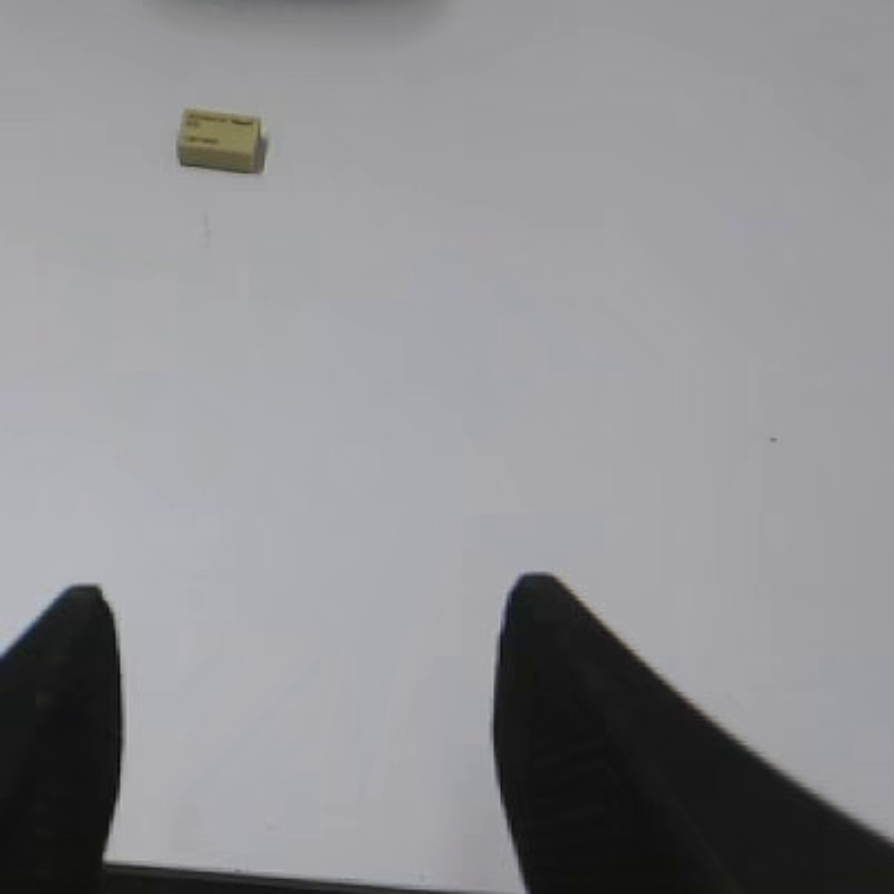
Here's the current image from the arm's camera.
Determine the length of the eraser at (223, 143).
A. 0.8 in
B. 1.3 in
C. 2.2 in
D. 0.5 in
B. 1.3 in
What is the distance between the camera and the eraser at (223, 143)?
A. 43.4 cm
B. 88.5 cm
A. 43.4 cm
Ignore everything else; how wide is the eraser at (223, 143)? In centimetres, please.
2.2 cm
